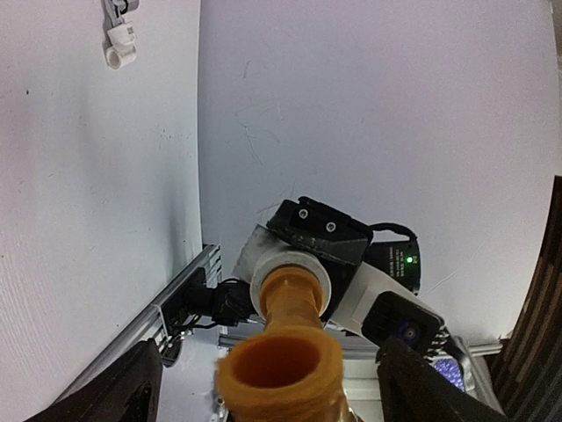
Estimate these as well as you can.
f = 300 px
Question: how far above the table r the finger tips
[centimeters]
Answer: 27.9

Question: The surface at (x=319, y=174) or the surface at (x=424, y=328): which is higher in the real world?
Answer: surface at (x=424, y=328)

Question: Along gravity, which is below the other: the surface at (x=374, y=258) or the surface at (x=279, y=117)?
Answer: surface at (x=279, y=117)

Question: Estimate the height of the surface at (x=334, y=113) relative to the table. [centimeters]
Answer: 31.2

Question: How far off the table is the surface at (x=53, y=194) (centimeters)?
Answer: 0.0

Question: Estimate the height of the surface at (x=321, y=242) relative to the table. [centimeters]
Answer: 29.2

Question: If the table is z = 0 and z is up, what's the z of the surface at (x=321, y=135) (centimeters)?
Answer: 28.3

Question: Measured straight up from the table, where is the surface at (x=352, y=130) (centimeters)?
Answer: 35.3

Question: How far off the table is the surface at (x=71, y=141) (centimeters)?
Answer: 0.0

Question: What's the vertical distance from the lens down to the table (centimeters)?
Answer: 29.3

